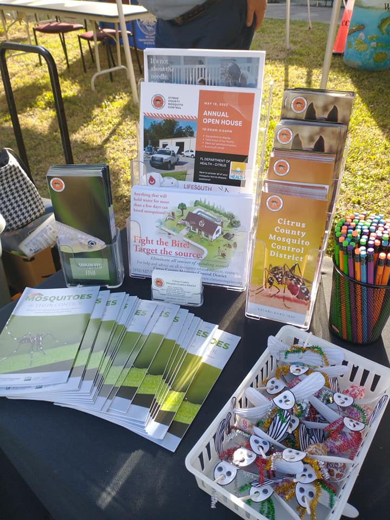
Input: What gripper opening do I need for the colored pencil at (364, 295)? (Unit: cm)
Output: 0.7 centimetres
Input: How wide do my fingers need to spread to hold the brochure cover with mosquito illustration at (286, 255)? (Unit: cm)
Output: 10.9 centimetres
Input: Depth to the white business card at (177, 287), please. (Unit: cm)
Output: 107.5 centimetres
